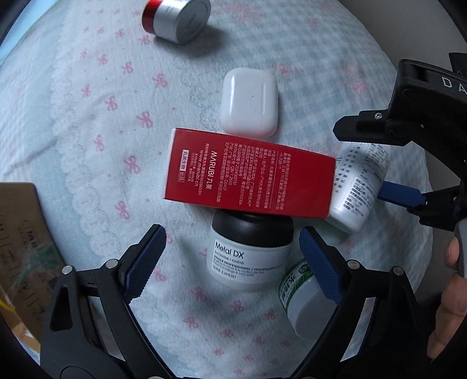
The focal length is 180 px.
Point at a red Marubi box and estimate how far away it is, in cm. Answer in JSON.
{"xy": [248, 174], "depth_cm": 9.2}
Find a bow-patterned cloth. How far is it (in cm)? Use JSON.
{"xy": [102, 131], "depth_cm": 11.4}
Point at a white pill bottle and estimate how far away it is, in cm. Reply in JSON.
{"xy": [359, 186], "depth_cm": 9.9}
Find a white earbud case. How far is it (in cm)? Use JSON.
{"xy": [249, 102], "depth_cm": 11.5}
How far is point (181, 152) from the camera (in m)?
0.088
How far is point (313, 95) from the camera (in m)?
0.136
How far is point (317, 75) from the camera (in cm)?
13.7
